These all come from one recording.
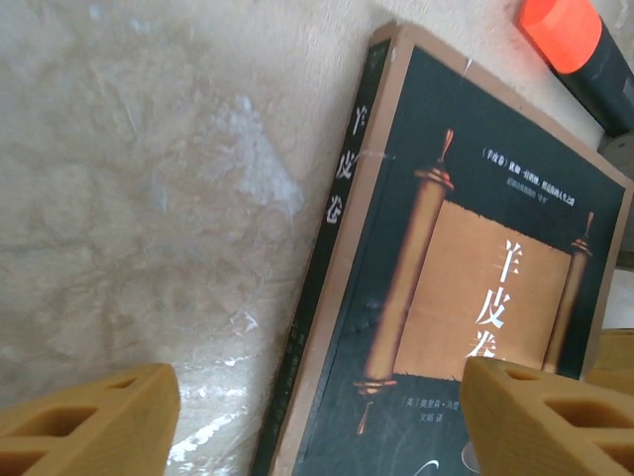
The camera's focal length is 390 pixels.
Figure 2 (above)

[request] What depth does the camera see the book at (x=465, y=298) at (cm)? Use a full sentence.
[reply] Judging by eye, the book at (x=465, y=298) is 13.4 centimeters from the camera.
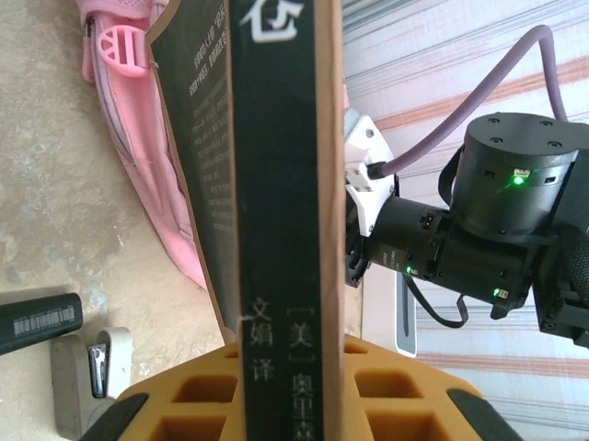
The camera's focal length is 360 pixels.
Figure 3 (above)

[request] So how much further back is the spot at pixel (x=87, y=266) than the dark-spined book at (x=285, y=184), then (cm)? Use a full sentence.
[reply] Compared with the dark-spined book at (x=285, y=184), the spot at pixel (x=87, y=266) is farther from the lens by 19.7 centimeters.
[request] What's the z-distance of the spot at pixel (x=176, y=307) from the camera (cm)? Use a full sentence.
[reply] The camera sees the spot at pixel (x=176, y=307) at a depth of 30.2 centimeters.
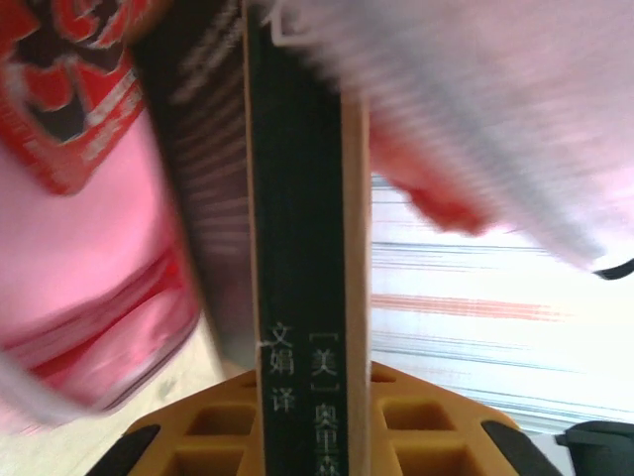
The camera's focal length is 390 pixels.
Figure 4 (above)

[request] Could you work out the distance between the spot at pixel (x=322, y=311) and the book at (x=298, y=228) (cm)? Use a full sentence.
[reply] A straight line from the spot at pixel (x=322, y=311) to the book at (x=298, y=228) would be 1.1 centimeters long.
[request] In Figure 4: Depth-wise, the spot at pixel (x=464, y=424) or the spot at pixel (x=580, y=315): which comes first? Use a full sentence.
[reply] Comparing how far the spot at pixel (x=464, y=424) and the spot at pixel (x=580, y=315) are from the camera, the nearer is the spot at pixel (x=464, y=424).
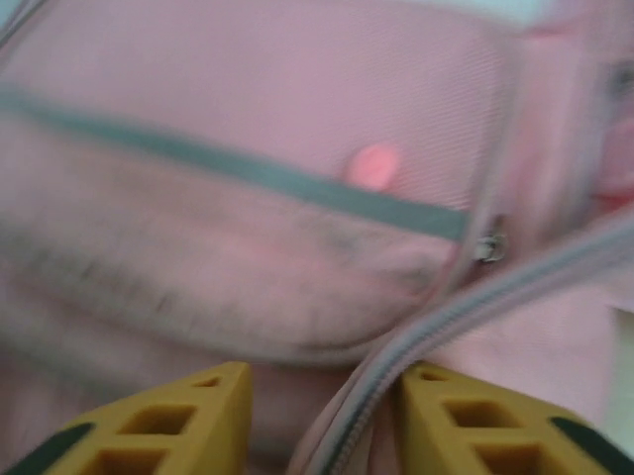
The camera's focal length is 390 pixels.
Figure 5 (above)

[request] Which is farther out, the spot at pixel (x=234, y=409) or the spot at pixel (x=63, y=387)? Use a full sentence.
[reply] Ranking the spot at pixel (x=234, y=409) and the spot at pixel (x=63, y=387) by depth, the farther comes out as the spot at pixel (x=63, y=387).
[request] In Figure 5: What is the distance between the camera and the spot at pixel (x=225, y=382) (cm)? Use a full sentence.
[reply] From the lens, the spot at pixel (x=225, y=382) is about 7.9 centimeters away.
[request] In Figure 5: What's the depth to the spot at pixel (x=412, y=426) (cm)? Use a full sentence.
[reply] The range from the camera to the spot at pixel (x=412, y=426) is 7.2 centimeters.
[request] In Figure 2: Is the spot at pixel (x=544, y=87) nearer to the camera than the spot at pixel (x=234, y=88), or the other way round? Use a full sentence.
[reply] Weighing the spot at pixel (x=234, y=88) against the spot at pixel (x=544, y=87) for camera distance, the nearer is the spot at pixel (x=234, y=88).
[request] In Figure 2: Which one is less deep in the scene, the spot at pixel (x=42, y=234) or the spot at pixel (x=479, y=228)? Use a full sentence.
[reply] Comparing the spot at pixel (x=42, y=234) with the spot at pixel (x=479, y=228), the nearer to the camera is the spot at pixel (x=42, y=234).
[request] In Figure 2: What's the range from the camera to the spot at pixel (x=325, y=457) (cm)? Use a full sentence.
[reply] The depth of the spot at pixel (x=325, y=457) is 11.2 centimeters.
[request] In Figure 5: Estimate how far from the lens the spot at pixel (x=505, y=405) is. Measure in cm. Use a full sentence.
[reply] The image puts the spot at pixel (x=505, y=405) at a depth of 6.8 centimeters.
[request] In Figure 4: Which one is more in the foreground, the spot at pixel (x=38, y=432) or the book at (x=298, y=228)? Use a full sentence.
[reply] Of the spot at pixel (x=38, y=432) and the book at (x=298, y=228), the one in front from the camera's view is the book at (x=298, y=228).
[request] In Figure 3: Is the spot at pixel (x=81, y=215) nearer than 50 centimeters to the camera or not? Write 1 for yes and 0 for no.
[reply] 1
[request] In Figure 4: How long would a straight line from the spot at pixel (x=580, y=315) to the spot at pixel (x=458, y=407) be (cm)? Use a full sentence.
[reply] Taking depth into account, the spot at pixel (x=580, y=315) and the spot at pixel (x=458, y=407) are 69.4 centimeters apart.
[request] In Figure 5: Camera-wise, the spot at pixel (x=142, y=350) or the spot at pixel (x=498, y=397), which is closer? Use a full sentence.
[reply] Of the spot at pixel (x=142, y=350) and the spot at pixel (x=498, y=397), the one in front from the camera's view is the spot at pixel (x=498, y=397).
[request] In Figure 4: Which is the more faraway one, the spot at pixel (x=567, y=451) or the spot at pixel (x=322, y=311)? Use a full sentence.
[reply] From the camera's viewpoint, the farther of the spot at pixel (x=567, y=451) and the spot at pixel (x=322, y=311) is the spot at pixel (x=567, y=451).
